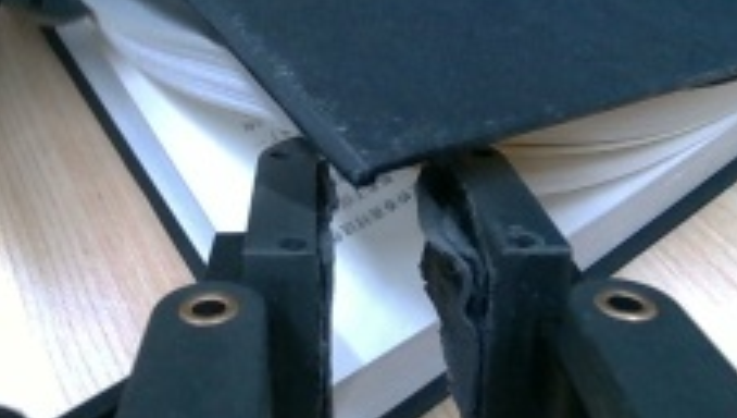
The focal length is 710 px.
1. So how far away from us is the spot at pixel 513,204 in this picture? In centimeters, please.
7.9 cm
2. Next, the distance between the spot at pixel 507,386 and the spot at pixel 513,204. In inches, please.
0.8 in
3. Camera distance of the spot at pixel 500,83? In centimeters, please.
9.1 cm
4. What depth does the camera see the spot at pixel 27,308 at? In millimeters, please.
167 mm
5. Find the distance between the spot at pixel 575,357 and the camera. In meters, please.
0.070 m
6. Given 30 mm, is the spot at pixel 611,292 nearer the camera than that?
no
